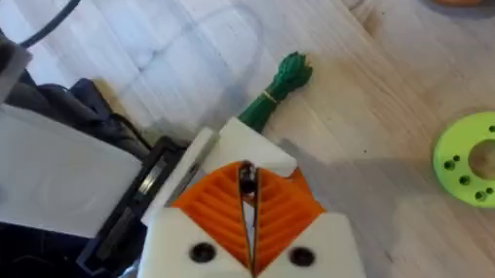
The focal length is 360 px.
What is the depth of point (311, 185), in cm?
38.4
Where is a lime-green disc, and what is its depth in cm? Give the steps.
Position in the image: (485, 126)
Edge pixels: (489, 112), (489, 207)
Apparent size = 207 - 112 = 95 px
True size: about 8.7 cm
Depth = focal length * true size / apparent size = 360 * 8.7 / 95 = 33.0 cm
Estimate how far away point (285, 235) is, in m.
0.152
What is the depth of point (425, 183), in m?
0.356
